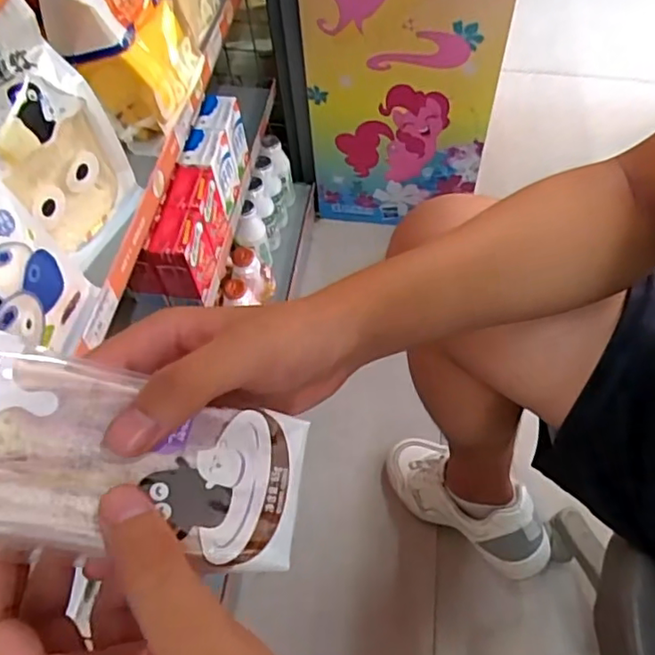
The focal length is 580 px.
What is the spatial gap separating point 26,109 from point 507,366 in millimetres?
389

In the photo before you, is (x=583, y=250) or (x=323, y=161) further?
(x=323, y=161)

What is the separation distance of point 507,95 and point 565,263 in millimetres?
1200

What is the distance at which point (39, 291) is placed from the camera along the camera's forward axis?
16.12 inches

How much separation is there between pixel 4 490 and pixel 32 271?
0.766ft

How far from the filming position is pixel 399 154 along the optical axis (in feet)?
3.412

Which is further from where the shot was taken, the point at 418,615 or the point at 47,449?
the point at 418,615

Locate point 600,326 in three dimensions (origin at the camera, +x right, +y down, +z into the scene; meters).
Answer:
(0.192, -0.001, 0.385)

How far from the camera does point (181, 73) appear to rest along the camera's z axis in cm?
56.6

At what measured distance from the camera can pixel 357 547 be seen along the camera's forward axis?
85.3 centimetres

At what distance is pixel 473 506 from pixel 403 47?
67.5 cm

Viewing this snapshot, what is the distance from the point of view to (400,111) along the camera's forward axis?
0.959m

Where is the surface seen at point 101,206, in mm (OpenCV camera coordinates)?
(-196, -108, 528)

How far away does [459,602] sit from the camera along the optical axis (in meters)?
0.816

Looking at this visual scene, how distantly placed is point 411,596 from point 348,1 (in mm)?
858

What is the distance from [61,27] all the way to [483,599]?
0.834 metres

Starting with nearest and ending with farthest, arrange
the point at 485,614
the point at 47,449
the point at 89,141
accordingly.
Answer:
1. the point at 47,449
2. the point at 89,141
3. the point at 485,614

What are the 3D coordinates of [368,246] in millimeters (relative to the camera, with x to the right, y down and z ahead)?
(96, -178, 1257)

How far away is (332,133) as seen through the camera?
40.37 inches

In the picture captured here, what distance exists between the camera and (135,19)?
510 mm

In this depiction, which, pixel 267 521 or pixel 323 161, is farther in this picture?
pixel 323 161

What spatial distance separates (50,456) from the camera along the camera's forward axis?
21.8 centimetres

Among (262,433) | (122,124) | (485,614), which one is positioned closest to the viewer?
(262,433)
